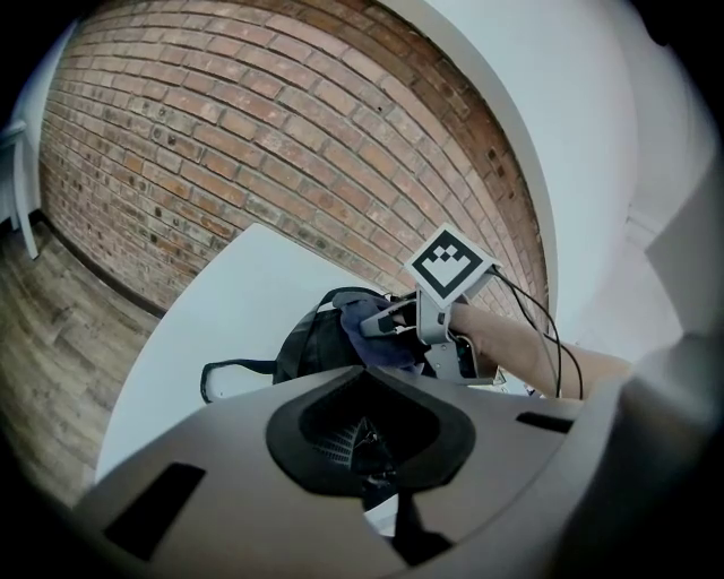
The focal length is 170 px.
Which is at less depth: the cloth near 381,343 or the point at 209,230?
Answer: the cloth near 381,343
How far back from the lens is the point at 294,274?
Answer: 39.5 cm
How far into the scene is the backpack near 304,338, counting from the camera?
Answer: 22.9 cm
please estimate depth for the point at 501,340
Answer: 13.9 cm
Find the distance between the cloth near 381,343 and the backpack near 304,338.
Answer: 10.9 cm
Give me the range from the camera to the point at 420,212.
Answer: 50.4 cm
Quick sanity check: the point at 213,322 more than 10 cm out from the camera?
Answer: yes
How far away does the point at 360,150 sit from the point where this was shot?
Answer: 38.0 cm
